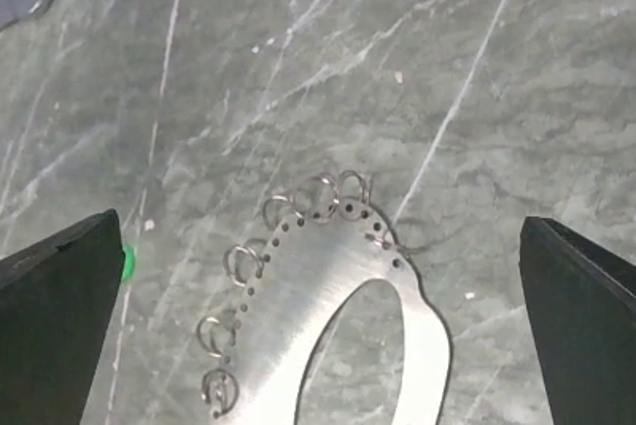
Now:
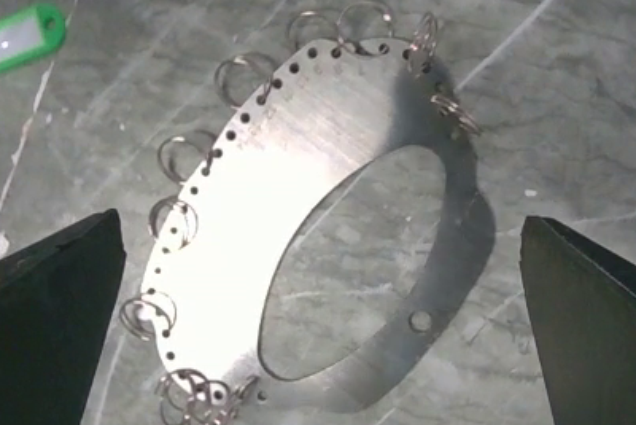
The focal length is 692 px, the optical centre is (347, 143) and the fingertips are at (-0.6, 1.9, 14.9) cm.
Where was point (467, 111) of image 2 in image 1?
[403, 239]
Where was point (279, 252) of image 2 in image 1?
[295, 397]
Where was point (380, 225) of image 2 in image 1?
[364, 354]
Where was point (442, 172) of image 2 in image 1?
[399, 296]
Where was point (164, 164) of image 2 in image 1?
[206, 343]
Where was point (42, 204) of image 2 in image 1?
[135, 398]
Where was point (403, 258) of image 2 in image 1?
[386, 380]
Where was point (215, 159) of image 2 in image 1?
[237, 330]
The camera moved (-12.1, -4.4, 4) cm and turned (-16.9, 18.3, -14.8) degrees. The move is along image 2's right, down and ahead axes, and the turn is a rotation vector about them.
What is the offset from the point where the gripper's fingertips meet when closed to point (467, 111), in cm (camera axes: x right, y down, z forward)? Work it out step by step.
Same point in image 1: (403, 239)
Lens distortion: small
With the camera's turn undone = (403, 239) rotated by (16.9, -18.3, 14.8) degrees = (179, 16)
Shift in x = 179 − 467 = -288 px
Pixels from centre = 179 − 347 = -168 px
Depth = (focal length × move right − pixels from centre × move ahead) ÷ shift = (692 × (-12.1) − (-168) × 4) ÷ (-288) = (-8373.2 − (-672)) ÷ (-288) = -7701.2 ÷ (-288) = 26.7 cm
Right of the camera = (x − centre x) × depth ÷ focal length = (467 − 347) × 26.7 ÷ 692 = 4.6 cm
Down from the camera = (y − centre y) × depth ÷ focal length = (111 − 143) × 26.7 ÷ 692 = -1.2 cm
Offset = (right, down, depth) − fingertips = (4.6, -1.2, 26.7) − (-0.6, 1.9, 14.9) = (5.2, -3.1, 11.8) cm
If I closed now, would that point be between the fingertips? no
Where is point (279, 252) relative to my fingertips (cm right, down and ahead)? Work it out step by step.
Same point in image 1: (295, 397)
Lens distortion: small
With the camera's turn undone = (295, 397) rotated by (16.9, -18.3, 14.8) degrees = (29, 144)
Shift in x = 29 − 279 = -250 px
Pixels from centre = 29 − 347 = -318 px
Depth = (focal length × move right − pixels from centre × move ahead) ÷ shift = (692 × (-12.1) − (-318) × 4) ÷ (-250) = (-8373.2 − (-1272)) ÷ (-250) = -7101.2 ÷ (-250) = 28.4 cm
Right of the camera = (x − centre x) × depth ÷ focal length = (279 − 347) × 28.4 ÷ 692 = -2.8 cm
Down from the camera = (y − centre y) × depth ÷ focal length = (252 − 143) × 28.4 ÷ 692 = 4.5 cm
Offset = (right, down, depth) − fingertips = (-2.8, 4.5, 28.4) − (-0.6, 1.9, 14.9) = (-2.2, 2.6, 13.5) cm
If I closed now, would that point be between the fingertips? no
